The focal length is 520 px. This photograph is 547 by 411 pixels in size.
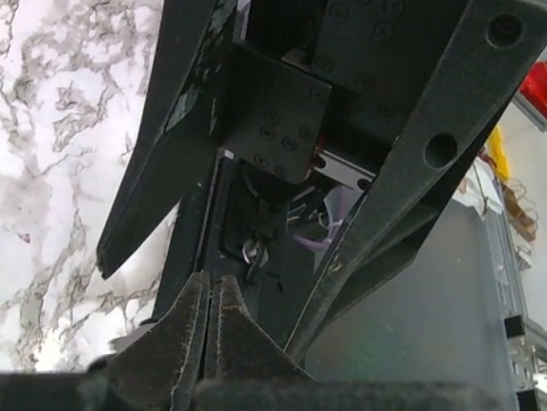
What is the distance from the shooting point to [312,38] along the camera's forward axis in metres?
0.184

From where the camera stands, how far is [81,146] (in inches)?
16.35

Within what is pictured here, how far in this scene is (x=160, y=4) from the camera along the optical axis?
0.563 meters

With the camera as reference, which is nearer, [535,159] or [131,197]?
[131,197]

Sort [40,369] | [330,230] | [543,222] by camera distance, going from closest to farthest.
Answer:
[40,369] < [330,230] < [543,222]

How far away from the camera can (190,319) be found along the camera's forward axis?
0.347 feet

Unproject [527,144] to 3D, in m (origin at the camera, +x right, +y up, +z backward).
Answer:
(1.347, 0.320, -2.850)

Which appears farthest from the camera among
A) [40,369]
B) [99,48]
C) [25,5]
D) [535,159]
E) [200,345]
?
[535,159]

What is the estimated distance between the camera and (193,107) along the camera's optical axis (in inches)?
6.80

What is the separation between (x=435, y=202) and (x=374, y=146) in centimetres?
3.3

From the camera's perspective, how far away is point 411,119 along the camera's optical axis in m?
0.142

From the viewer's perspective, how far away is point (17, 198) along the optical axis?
35.8cm

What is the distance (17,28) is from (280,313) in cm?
33.8

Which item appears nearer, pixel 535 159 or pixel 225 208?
pixel 225 208

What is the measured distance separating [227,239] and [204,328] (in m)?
0.370

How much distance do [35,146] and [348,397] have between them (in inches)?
15.89

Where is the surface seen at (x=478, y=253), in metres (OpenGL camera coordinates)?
(0.315, -0.074, -0.818)

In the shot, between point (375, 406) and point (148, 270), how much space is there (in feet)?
1.283

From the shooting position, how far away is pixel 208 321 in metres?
0.105

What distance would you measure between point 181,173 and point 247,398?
0.160 meters

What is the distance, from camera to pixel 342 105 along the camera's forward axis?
194 millimetres

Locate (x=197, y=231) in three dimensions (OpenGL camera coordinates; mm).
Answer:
(-69, -24, -463)

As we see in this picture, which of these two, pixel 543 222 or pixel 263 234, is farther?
pixel 543 222
